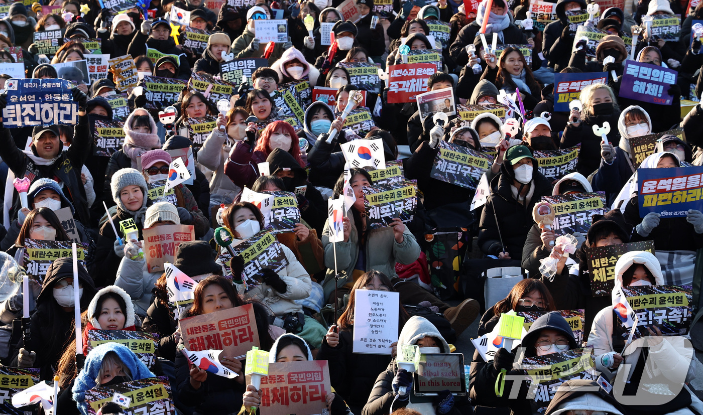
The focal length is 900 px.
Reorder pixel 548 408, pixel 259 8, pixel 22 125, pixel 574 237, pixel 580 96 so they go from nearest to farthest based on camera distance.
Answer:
pixel 548 408 < pixel 574 237 < pixel 22 125 < pixel 580 96 < pixel 259 8

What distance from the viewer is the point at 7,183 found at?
362 inches

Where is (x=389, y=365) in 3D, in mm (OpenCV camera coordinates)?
(256, 1056, 6000)

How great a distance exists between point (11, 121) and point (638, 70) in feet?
24.0

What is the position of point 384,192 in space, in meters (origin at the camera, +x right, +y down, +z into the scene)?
(0.30, -0.13, 8.05)

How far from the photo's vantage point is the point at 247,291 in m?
7.23

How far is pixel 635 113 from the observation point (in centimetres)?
980

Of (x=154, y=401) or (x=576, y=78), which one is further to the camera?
(x=576, y=78)

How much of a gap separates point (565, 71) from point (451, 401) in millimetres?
6745

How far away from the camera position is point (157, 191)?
347 inches

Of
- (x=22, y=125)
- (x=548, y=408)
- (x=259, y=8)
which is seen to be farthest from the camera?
(x=259, y=8)

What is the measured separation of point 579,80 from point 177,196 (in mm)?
5198

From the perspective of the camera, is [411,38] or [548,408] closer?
[548,408]

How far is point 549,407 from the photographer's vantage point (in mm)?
5285

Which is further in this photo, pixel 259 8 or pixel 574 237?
pixel 259 8

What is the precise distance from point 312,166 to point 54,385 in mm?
4492

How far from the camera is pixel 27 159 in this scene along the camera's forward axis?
923 cm

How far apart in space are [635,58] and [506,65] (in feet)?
7.50

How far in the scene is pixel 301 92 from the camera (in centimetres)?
1173

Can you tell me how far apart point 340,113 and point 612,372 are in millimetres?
5368

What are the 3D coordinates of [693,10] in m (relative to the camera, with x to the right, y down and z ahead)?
(5.29, -3.05, 13.92)

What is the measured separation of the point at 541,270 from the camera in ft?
23.9

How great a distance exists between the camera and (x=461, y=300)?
8.47 meters
